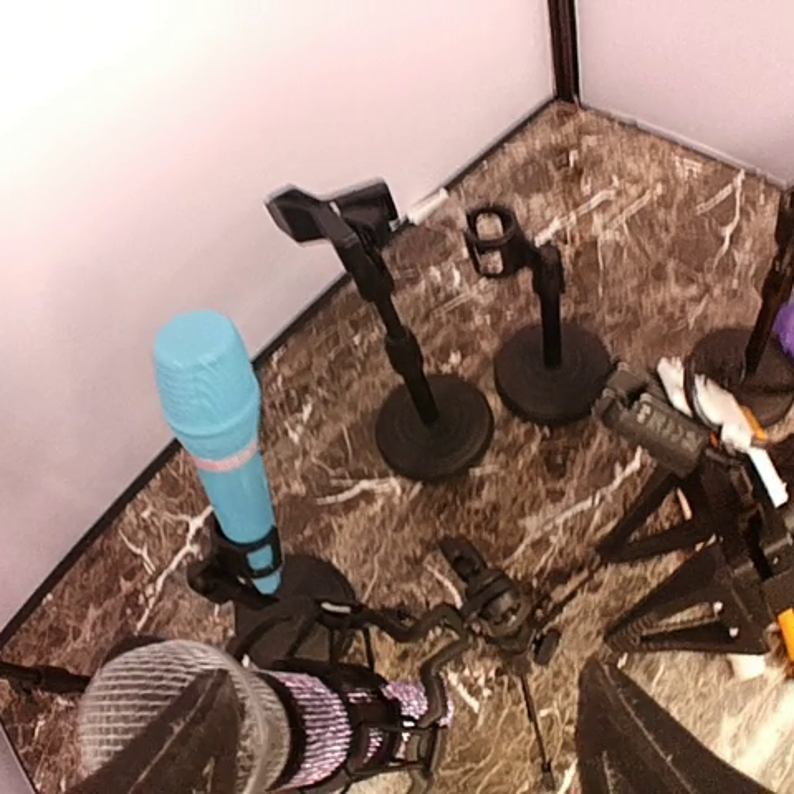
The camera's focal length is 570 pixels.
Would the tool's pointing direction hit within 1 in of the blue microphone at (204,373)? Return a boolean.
false
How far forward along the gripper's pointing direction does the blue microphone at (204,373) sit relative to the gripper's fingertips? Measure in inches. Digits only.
5.5
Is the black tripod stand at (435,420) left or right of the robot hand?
right
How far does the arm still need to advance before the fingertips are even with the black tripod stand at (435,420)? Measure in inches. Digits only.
15.5
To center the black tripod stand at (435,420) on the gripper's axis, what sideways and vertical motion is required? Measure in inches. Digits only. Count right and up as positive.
1.3, -5.4
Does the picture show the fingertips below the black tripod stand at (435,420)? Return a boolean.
true
